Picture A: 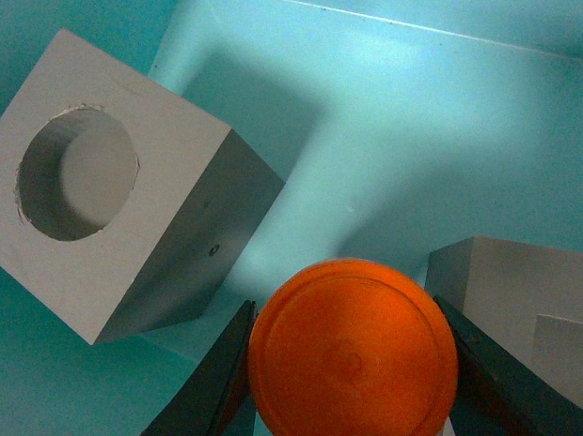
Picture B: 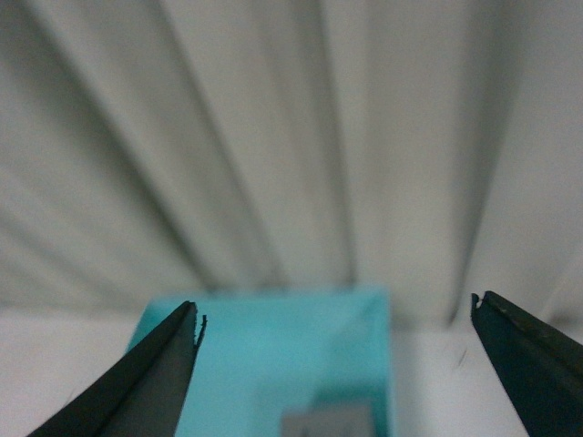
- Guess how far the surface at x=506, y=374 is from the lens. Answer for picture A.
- 6.9 cm
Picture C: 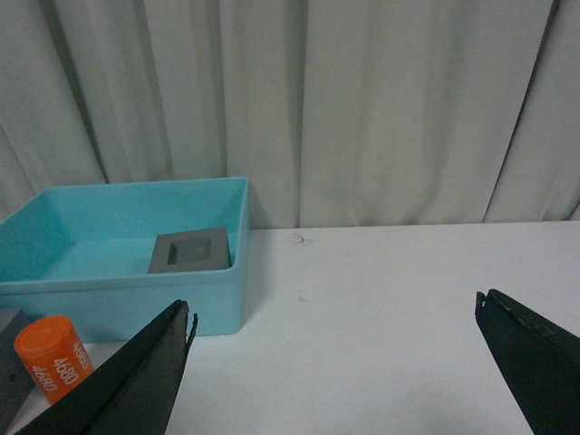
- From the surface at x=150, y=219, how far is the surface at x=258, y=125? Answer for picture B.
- 20.3 cm
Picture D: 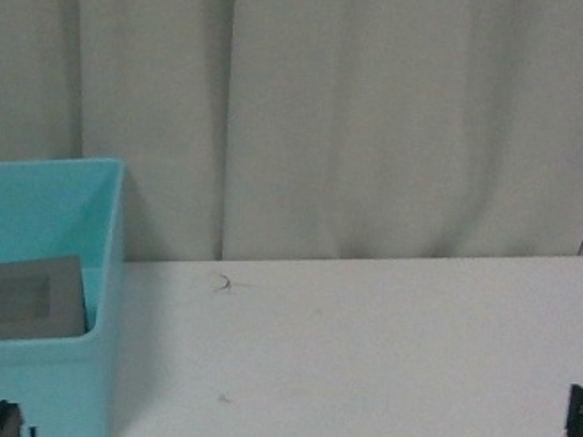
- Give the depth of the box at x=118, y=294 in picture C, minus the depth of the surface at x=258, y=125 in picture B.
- 11.0 cm
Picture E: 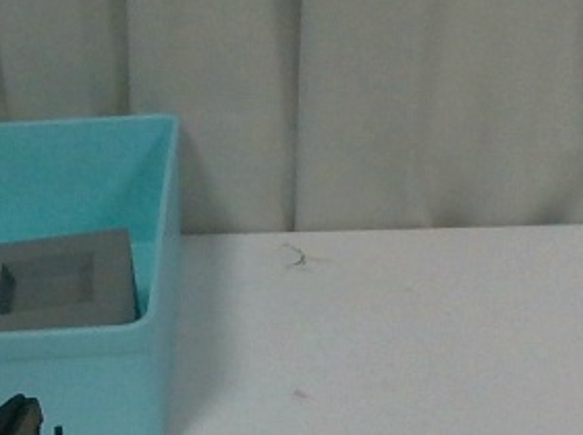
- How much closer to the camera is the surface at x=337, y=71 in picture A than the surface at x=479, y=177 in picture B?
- 7.2 cm
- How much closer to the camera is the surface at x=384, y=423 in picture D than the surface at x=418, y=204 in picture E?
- 15.3 cm
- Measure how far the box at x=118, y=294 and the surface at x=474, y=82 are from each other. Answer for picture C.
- 51.4 cm
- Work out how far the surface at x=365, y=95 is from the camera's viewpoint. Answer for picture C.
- 49.7 cm
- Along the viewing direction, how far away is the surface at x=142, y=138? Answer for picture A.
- 13.8 cm
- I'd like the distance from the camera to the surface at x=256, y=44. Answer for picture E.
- 54.3 cm
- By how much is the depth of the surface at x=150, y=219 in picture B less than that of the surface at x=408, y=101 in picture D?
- 16.5 cm
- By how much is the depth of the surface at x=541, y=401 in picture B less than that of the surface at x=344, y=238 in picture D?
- 55.6 cm
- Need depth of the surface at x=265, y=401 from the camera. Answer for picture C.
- 35.5 cm
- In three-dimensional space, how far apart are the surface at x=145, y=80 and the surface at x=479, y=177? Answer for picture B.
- 26.5 cm
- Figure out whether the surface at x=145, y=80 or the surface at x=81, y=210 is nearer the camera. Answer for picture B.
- the surface at x=145, y=80
